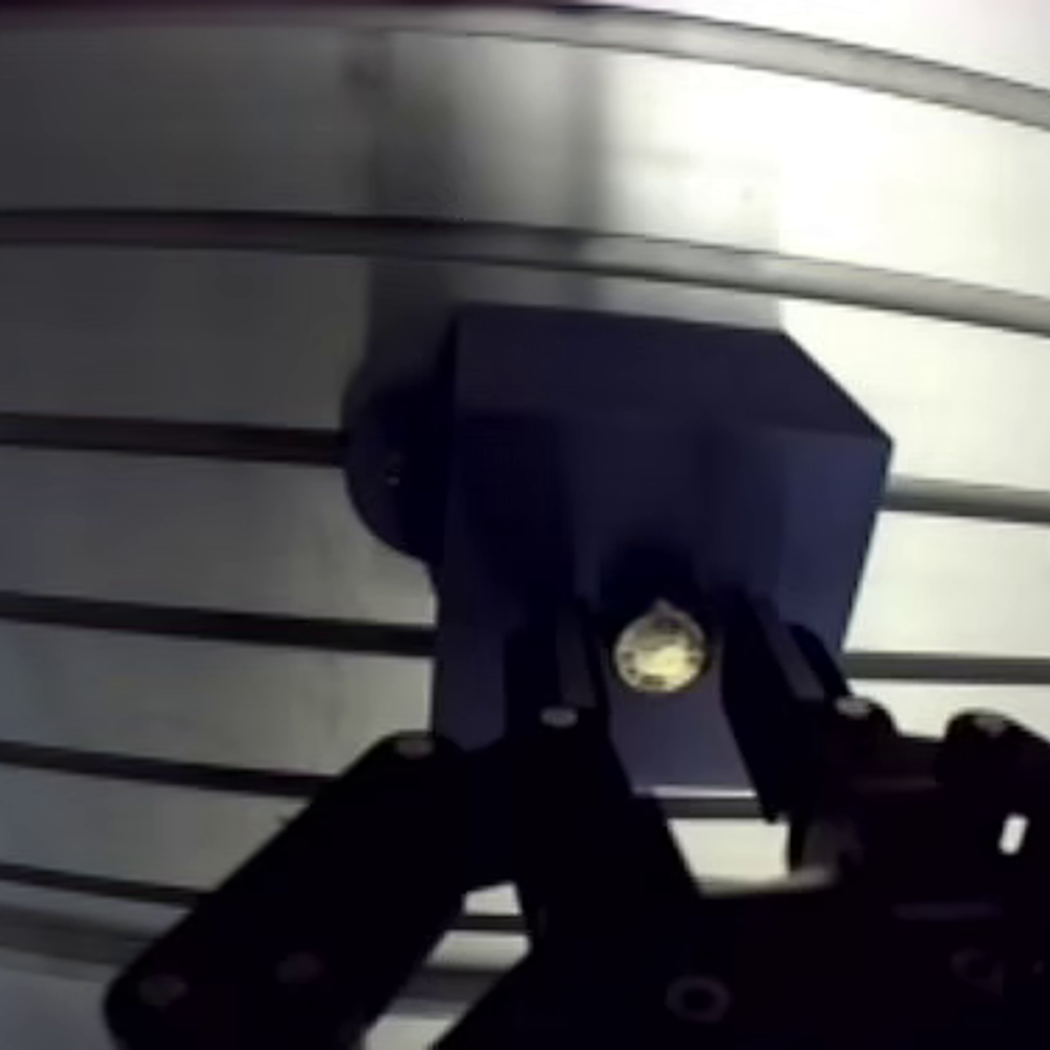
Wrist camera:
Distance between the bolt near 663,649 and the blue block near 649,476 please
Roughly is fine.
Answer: about 3 centimetres
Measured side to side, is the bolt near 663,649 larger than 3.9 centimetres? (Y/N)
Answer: N
